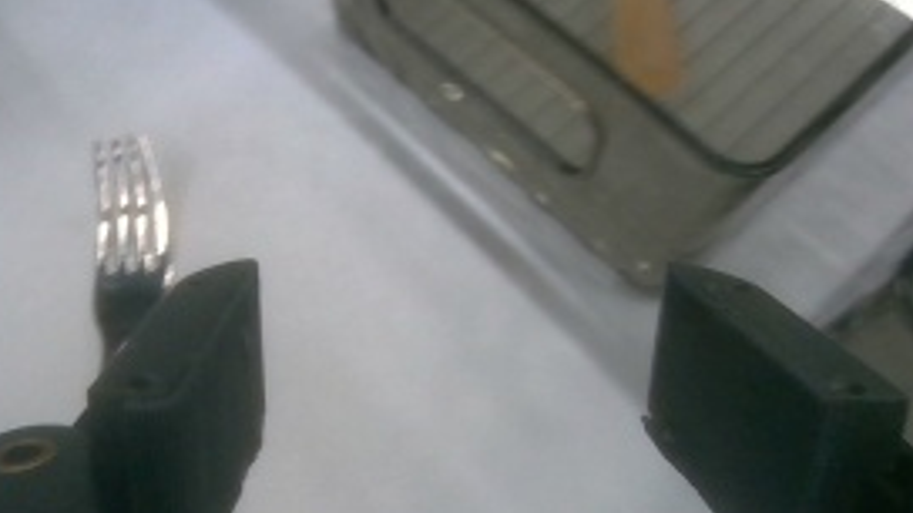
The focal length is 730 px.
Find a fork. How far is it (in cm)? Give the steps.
Position in the image: (132, 229)
Edges: (99, 248), (169, 248)
Apparent size = 169 - 99 = 70 px
True size ~ 2.3 cm
Depth = focal length * true size / apparent size = 730 * 2.3 / 70 = 24.0 cm
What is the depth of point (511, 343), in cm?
21.1
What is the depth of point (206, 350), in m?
0.077
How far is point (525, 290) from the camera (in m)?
0.217
